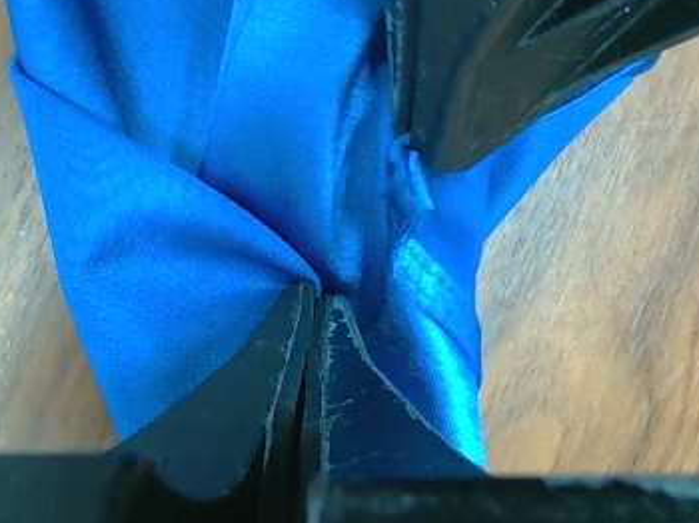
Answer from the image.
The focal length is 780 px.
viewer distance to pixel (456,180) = 0.15 meters.
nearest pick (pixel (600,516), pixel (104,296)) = Pixel (600,516).
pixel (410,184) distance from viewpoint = 0.15 meters.
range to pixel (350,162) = 0.15 meters.
